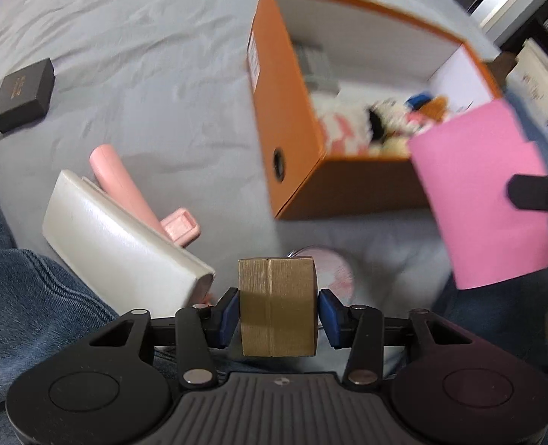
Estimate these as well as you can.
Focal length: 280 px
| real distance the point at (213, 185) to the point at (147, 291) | 12.5cm |
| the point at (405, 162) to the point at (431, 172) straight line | 2.8cm |
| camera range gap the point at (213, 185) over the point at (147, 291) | 9.7cm |
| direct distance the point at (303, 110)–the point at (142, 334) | 14.4cm |
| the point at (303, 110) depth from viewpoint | 15.9cm |
